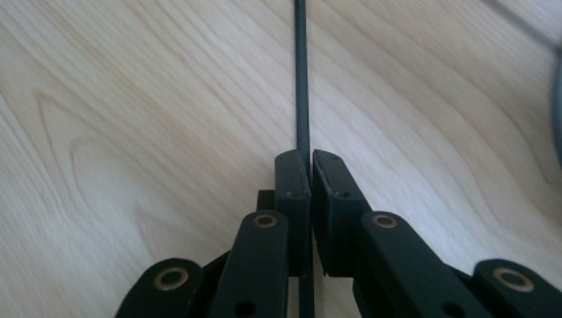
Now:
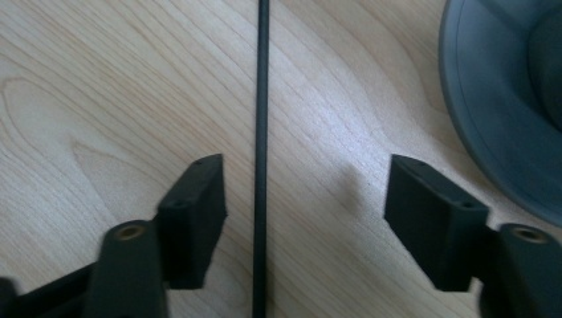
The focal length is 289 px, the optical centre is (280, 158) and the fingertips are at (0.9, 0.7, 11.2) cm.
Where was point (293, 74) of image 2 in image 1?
[383, 144]
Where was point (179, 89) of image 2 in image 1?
[256, 157]
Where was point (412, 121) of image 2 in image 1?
[528, 203]
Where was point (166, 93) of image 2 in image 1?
[242, 161]
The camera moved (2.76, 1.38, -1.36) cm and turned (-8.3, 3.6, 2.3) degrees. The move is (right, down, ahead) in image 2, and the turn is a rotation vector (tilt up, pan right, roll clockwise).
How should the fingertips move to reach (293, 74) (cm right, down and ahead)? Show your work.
Same point in image 1: (383, 144)
Lens distortion: small
Without the rotation = (383, 144) rotated by (8.3, -3.6, -2.3) degrees = (363, 98)
Shift in x = 363 - 293 = 70 px
Pixels from centre = 363 - 280 = 83 px
Depth = (focal length · move right - pixels from centre · move ahead) / shift = (289 · 2.76 - 83 · (-1.36)) / 70 = (797.64 - (-112.88)) / 70 = 910.52 / 70 = 13.0 cm
Right of the camera = (x - centre x) · depth / focal length = (293 - 280) · 13.0 / 289 = 0.6 cm
Down from the camera = (y - centre y) · depth / focal length = (74 - 158) · 13.0 / 289 = -3.8 cm
Offset = (right, down, depth) - fingertips = (0.6, -3.8, 13.0) - (0.9, 0.7, 11.2) = (-0.3, -4.5, 1.8) cm
Between the fingers? no
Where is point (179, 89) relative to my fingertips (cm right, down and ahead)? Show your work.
Same point in image 1: (256, 157)
Lens distortion: small
Without the rotation = (256, 157) rotated by (8.3, -3.6, -2.3) degrees = (236, 116)
Shift in x = 236 - 179 = 57 px
Pixels from centre = 236 - 280 = -44 px
Depth = (focal length · move right - pixels from centre · move ahead) / shift = (289 · 2.76 - (-44) · (-1.36)) / 57 = (797.64 - 59.84) / 57 = 737.8 / 57 = 12.9 cm
Right of the camera = (x - centre x) · depth / focal length = (179 - 280) · 12.9 / 289 = -4.5 cm
Down from the camera = (y - centre y) · depth / focal length = (89 - 158) · 12.9 / 289 = -3.1 cm
Offset = (right, down, depth) - fingertips = (-4.5, -3.1, 12.9) - (0.9, 0.7, 11.2) = (-5.4, -3.8, 1.7) cm
Between the fingers? no
